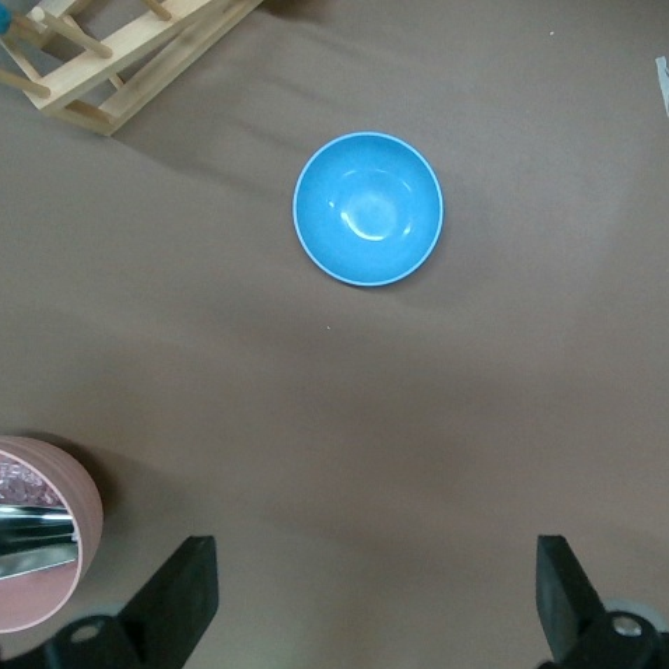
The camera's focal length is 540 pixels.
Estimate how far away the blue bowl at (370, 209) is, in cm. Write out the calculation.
Real size ≈ 13.7 cm
Opposite edges: (368, 132), (368, 287)
Size in pixels = 287 − 132 = 155 px
Depth = focal length × real size / size in pixels = 540 × 13.7 / 155 = 47.7 cm
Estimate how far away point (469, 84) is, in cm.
50.9
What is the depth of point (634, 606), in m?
0.604
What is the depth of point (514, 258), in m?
0.538
